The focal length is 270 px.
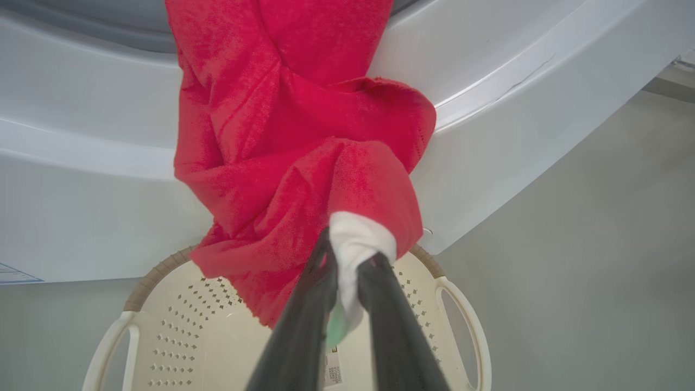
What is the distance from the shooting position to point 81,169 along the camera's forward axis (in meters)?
0.166

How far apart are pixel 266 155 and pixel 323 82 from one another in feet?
0.159

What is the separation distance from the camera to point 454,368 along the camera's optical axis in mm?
240

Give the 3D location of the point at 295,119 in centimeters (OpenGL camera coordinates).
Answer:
(-2.6, 3.6, -13.6)

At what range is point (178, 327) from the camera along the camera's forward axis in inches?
11.61

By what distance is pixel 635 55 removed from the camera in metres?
0.142

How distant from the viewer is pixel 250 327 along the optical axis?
1.139 ft

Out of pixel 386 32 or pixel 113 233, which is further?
pixel 113 233

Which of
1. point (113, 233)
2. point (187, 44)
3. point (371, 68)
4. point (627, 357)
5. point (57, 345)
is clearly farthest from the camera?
point (627, 357)

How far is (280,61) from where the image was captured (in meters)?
0.125

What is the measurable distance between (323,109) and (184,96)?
68 millimetres

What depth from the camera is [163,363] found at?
0.873ft

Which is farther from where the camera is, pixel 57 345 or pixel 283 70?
pixel 57 345

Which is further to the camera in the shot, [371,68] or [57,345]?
[57,345]

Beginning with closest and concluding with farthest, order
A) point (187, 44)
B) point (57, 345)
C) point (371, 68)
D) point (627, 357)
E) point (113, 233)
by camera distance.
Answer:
1. point (187, 44)
2. point (371, 68)
3. point (113, 233)
4. point (57, 345)
5. point (627, 357)

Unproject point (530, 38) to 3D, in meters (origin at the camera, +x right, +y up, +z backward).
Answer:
(0.101, 0.083, -0.142)

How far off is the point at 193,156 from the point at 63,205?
0.142 meters

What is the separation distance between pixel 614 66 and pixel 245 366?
44.1cm

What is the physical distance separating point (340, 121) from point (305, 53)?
0.037 metres

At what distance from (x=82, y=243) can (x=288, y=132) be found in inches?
9.72

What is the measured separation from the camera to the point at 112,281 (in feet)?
1.153

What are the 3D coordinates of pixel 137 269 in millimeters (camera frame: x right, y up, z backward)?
(-247, -95, -307)

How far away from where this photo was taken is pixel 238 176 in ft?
0.417
